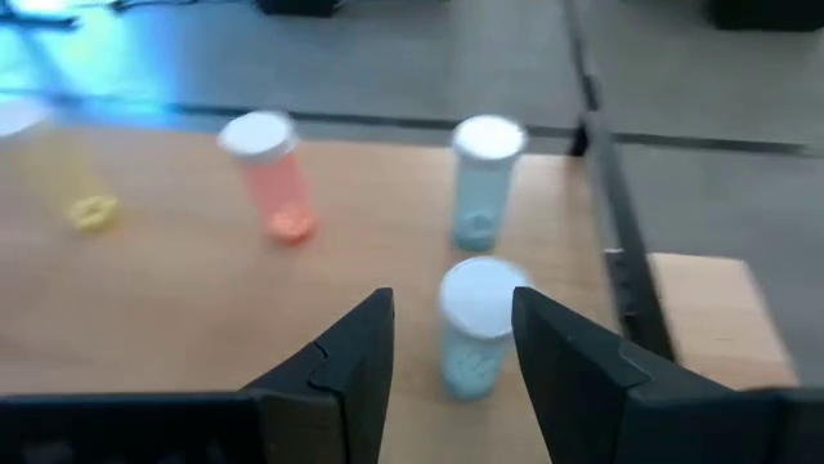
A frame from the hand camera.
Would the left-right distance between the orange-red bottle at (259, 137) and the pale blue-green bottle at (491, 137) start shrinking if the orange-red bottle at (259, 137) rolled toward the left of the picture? no
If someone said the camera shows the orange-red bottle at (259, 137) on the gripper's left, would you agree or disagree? agree
